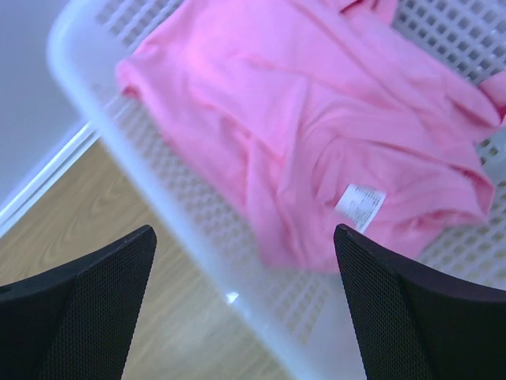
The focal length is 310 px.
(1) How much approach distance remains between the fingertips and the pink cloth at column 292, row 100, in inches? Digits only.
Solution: 6
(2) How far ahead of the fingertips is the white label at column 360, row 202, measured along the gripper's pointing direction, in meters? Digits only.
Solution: 0.07
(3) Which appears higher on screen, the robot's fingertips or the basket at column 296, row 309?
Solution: the robot's fingertips
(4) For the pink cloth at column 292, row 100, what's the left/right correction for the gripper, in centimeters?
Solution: 4 right
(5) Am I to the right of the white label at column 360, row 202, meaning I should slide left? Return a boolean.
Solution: false
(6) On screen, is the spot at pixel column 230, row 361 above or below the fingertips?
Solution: below
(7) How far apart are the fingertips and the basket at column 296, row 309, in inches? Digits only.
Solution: 4
